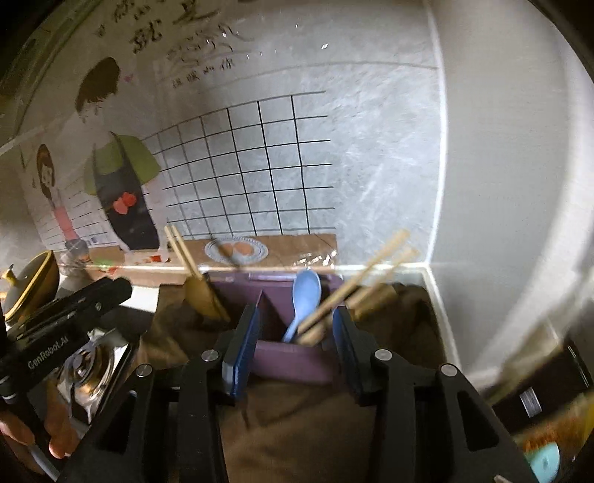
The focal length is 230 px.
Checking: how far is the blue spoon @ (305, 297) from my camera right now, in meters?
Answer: 0.24 m.
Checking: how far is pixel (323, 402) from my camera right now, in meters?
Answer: 0.23 m.
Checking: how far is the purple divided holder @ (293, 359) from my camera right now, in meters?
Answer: 0.21 m.
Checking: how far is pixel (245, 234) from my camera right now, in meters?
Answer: 0.35 m.
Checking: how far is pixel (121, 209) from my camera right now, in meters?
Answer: 0.36 m.
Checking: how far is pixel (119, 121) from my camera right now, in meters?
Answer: 0.25 m.
